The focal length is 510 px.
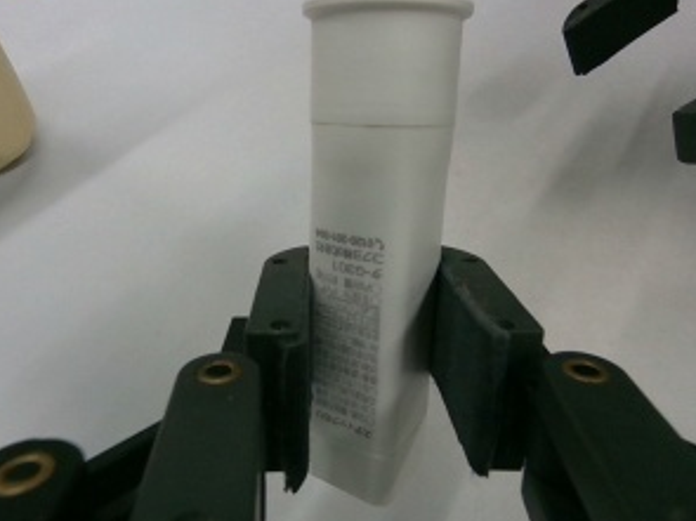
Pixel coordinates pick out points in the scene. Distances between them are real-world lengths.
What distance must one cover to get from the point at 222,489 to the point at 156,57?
0.945 ft

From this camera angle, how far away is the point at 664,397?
16.6cm

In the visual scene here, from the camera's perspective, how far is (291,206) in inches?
8.41

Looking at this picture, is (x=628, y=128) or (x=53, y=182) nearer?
(x=53, y=182)

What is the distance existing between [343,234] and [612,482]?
0.052 metres

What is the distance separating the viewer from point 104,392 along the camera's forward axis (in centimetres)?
15.8

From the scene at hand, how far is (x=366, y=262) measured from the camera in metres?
0.087

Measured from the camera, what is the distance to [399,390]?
3.69 inches

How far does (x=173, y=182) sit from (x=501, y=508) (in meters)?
0.174

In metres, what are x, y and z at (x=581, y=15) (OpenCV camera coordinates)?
(0.086, -0.090, 0.189)

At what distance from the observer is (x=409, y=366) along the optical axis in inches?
3.74

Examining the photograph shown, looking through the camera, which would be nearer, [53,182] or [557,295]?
[557,295]

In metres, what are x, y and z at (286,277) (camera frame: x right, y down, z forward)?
(-0.011, 0.003, 0.094)

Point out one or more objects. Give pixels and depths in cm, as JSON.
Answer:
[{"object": "tube", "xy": [378, 255], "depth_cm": 8.6}]

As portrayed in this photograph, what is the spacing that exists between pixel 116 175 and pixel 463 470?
0.182 m

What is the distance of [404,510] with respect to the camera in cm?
14.1

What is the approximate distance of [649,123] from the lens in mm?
260

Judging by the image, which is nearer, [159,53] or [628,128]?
[628,128]
